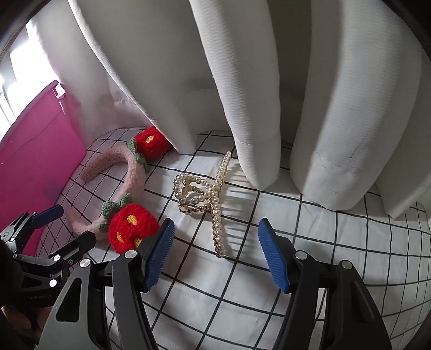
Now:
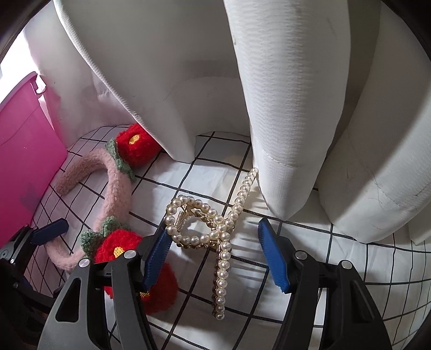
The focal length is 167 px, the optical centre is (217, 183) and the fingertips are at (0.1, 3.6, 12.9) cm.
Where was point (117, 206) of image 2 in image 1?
[133, 186]
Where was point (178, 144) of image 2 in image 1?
[183, 140]
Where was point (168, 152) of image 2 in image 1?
[174, 147]
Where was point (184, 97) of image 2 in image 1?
[187, 105]
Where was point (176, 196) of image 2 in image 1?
[181, 175]
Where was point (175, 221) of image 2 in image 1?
[181, 192]
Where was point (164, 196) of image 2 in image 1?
[171, 180]
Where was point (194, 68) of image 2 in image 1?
[195, 84]
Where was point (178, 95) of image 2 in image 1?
[182, 105]
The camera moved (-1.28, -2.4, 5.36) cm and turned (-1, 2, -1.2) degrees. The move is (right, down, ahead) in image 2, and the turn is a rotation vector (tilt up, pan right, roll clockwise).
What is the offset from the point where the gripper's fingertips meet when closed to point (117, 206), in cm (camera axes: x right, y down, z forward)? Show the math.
Same point in image 1: (133, 186)
Lens distortion: too large to triangulate
Depth by eye ≈ 12.4 cm
Right of the camera ≈ -8.6 cm
Down from the camera ≈ 1.9 cm
From the fingertips = (right, down, depth) - fingertips = (-8.6, 1.9, 12.4) - (0.1, 3.6, 12.9) = (-8.7, -1.7, -0.5) cm
Between the fingers? no
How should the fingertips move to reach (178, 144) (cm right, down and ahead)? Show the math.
Same point in image 1: (183, 140)
Lens distortion: small
Without the rotation = (183, 140) rotated by (1, -2, 1.2) degrees = (178, 136)
Parallax in y = 136 - 144 = -8 px, too small to triangulate
Depth by eye ≈ 14.8 cm
Right of the camera ≈ -3.5 cm
Down from the camera ≈ -3.7 cm
From the fingertips = (right, down, depth) - fingertips = (-3.5, -3.7, 14.8) - (0.1, 3.6, 12.9) = (-3.6, -7.3, 1.9) cm
Between the fingers? no
